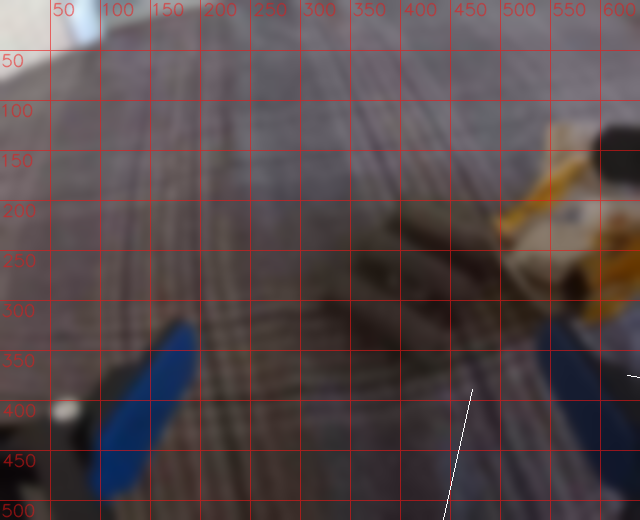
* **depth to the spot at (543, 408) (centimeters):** 12
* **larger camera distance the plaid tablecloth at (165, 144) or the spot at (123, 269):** plaid tablecloth at (165, 144)
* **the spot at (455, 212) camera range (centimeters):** 17
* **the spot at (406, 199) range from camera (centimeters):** 15
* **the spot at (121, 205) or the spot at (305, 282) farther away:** spot at (121, 205)
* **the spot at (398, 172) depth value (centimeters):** 18
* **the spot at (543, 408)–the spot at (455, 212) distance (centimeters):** 9
